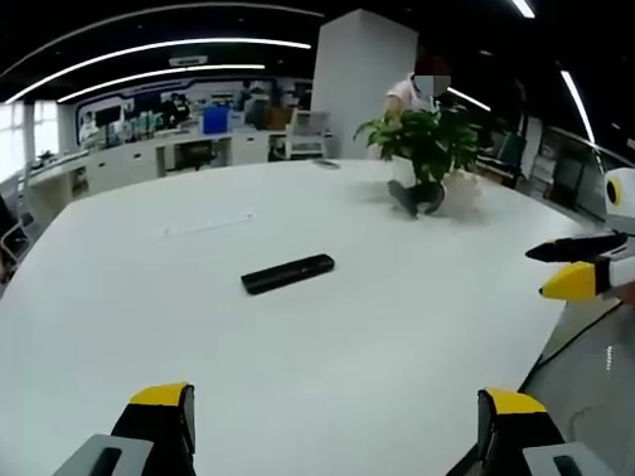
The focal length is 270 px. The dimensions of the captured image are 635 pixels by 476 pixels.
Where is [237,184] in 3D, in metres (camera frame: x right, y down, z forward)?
(-0.264, -0.177, 0.839)

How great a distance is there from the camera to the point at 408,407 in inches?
8.49

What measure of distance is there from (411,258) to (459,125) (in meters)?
0.47

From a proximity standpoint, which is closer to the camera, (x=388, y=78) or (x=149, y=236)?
(x=149, y=236)

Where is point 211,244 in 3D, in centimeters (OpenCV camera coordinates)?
(-20.5, 1.1, 48.4)

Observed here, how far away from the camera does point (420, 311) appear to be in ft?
1.14

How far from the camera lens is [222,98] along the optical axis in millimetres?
4142

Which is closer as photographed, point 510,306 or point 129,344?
point 129,344

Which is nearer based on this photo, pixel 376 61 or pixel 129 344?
pixel 129 344

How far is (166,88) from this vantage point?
3638 mm

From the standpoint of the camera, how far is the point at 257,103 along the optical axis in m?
2.77

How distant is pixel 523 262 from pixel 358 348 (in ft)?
1.60

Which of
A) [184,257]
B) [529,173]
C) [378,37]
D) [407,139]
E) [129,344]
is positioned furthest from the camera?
[529,173]

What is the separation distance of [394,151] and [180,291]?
67.8cm

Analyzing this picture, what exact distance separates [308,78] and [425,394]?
532.5 centimetres

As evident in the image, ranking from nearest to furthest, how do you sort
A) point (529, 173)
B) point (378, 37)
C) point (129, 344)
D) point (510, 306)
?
point (129, 344) < point (510, 306) < point (378, 37) < point (529, 173)

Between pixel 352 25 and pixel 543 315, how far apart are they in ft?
9.91

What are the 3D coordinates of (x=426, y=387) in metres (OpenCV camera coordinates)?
(0.115, 0.160, 0.237)

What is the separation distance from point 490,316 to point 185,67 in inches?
208.48

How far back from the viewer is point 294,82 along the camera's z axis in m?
4.40

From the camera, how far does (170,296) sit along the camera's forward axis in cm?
34.5

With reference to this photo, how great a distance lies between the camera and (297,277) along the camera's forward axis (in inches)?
15.88

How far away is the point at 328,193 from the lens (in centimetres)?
78.9
